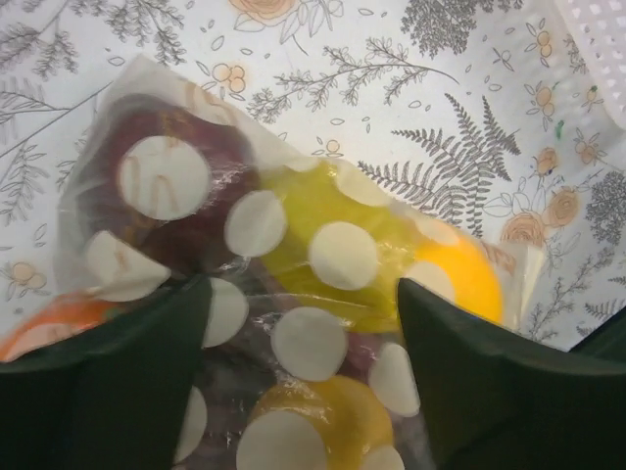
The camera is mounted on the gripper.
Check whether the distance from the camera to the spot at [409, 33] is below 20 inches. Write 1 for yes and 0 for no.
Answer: 1
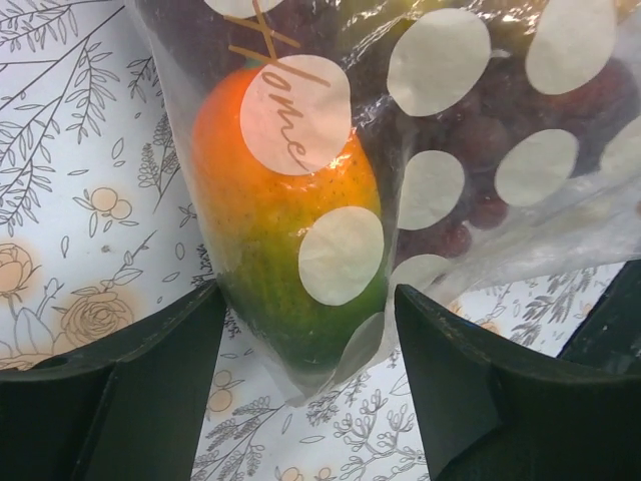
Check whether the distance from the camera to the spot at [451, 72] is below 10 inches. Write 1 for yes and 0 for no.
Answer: 1
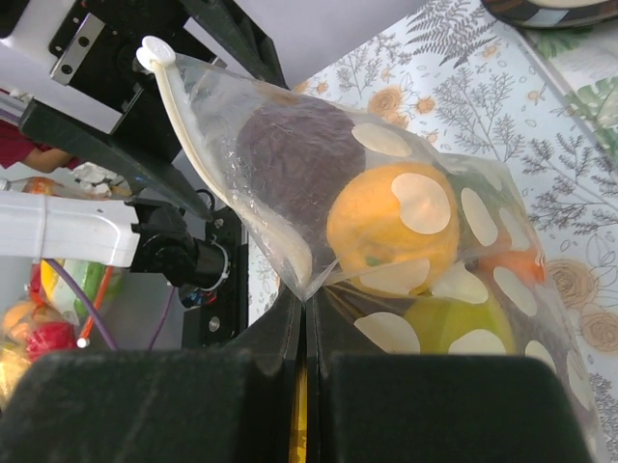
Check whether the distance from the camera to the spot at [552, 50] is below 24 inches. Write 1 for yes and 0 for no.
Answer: 1
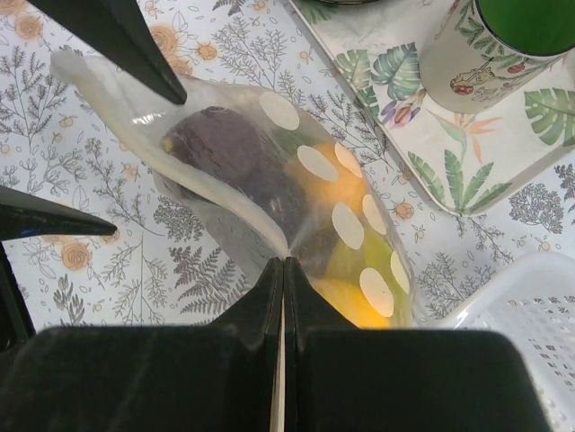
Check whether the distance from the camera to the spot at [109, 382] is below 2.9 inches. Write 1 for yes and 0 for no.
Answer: 1
